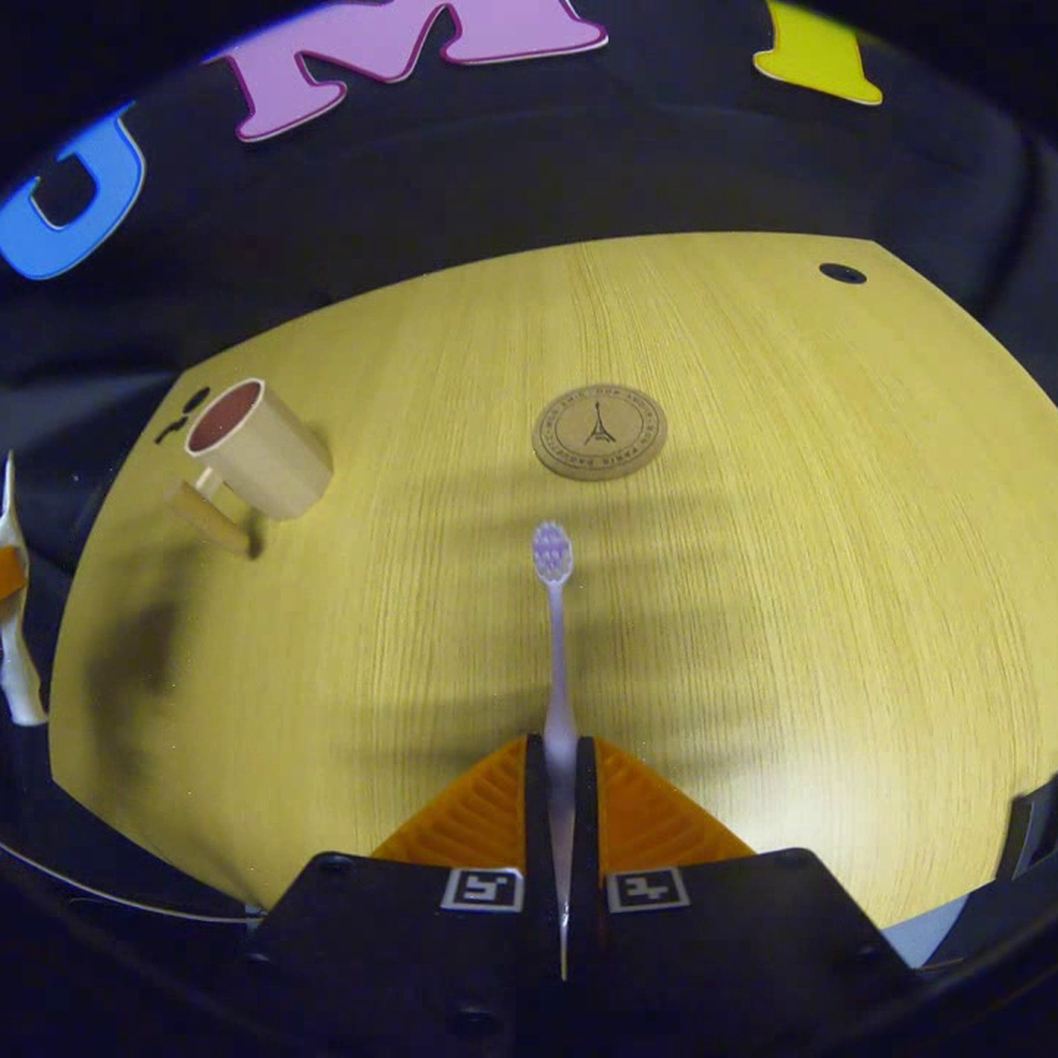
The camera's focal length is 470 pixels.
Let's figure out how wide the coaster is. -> Approx. 9.2 cm.
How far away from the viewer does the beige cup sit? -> Approx. 27.7 cm.
